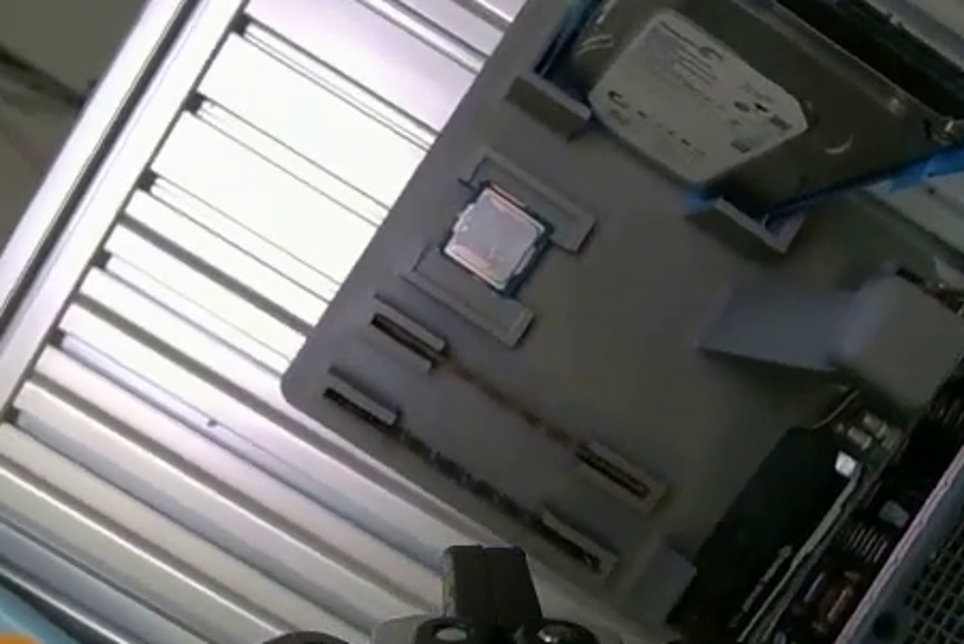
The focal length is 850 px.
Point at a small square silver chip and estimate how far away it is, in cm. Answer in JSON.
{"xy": [496, 238], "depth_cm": 35.0}
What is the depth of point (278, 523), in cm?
37.5
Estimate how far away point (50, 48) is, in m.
1.132
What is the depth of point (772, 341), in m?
0.294
